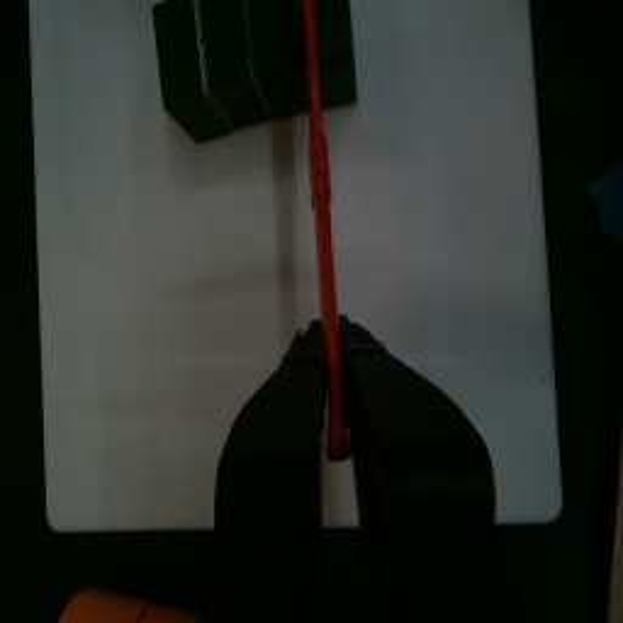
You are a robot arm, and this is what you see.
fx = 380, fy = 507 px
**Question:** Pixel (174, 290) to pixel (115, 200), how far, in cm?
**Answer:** My estimate is 5.0 cm.

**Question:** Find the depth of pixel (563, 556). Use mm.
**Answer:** Roughly 173 mm from the viewpoint.

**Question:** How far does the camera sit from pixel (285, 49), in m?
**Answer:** Pixel (285, 49) sits about 0.152 m away.

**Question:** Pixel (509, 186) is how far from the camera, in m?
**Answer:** That's 0.179 m.

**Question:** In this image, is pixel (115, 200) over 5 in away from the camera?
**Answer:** Yes.

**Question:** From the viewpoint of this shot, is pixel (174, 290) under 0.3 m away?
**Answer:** Yes.

